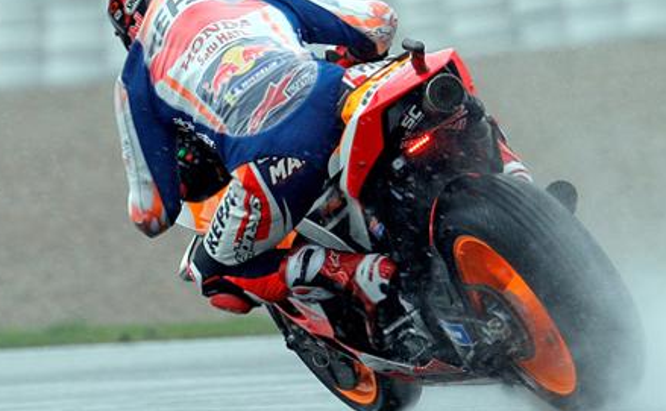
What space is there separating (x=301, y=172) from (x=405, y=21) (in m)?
25.8

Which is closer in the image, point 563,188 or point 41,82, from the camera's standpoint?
point 563,188

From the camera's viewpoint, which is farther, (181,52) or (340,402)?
(340,402)

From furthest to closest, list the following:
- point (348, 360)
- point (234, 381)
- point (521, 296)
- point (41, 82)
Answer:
point (41, 82) → point (234, 381) → point (348, 360) → point (521, 296)

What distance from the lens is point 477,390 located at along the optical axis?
17.5 m

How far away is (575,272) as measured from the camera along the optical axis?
468 inches

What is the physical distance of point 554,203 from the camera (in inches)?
478

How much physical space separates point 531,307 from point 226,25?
198cm

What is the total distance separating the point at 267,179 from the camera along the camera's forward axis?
12835 mm

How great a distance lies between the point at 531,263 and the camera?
39.4 feet

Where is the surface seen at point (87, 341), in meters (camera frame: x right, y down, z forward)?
(-1.86, 1.03, 28.88)

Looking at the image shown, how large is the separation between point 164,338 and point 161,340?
1.18 ft

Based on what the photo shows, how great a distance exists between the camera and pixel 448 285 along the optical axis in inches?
498

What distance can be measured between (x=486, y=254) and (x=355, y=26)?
7.23 feet

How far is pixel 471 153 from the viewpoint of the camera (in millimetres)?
12730

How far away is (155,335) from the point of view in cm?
2904

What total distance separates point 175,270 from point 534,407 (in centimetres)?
2284

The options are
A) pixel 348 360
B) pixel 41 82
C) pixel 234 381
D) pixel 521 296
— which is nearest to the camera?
pixel 521 296

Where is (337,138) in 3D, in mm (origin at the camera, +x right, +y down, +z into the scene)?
(15, -223, 12789)

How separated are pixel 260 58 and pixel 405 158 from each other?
2.88ft

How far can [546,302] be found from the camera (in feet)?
39.4

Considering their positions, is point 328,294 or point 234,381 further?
point 234,381

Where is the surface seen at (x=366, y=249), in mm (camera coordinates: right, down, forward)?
(115, 152, 13236)
